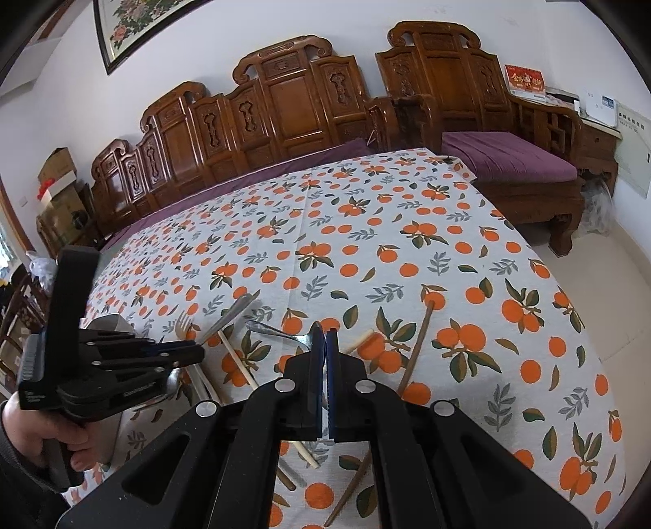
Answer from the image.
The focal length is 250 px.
I'd like to know which is nearer the camera: the spot at pixel (333, 374) or the spoon @ (276, 331).
=> spot at pixel (333, 374)
Tell me whether the spot at pixel (490, 182) is closer to the camera than the spot at pixel (282, 110).
=> Yep
Which one is deeper in the image, the spot at pixel (341, 214) or the spot at pixel (210, 361)?
=> spot at pixel (341, 214)
Camera-to-spot at pixel (345, 358) range (cm)? Just the number.
=> 10
what depth is the spot at pixel (502, 209) at
Answer in cm. Just the number.
=> 65
What is the Euclidean distance between the spoon @ (276, 331) and the spot at pixel (210, 361) (cm)? Just the number.
=> 8
